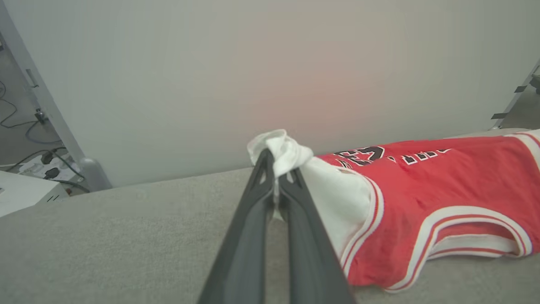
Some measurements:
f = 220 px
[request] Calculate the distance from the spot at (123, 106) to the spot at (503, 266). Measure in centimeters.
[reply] Approx. 56.6 cm.
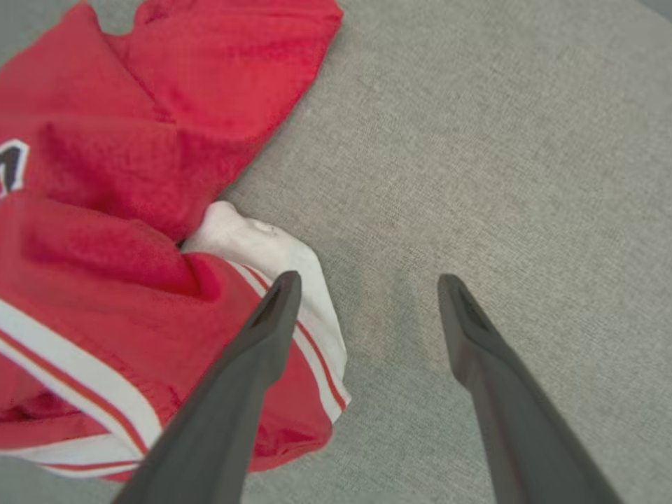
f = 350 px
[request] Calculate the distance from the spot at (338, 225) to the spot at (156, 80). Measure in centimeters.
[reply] Approx. 10.1 cm.
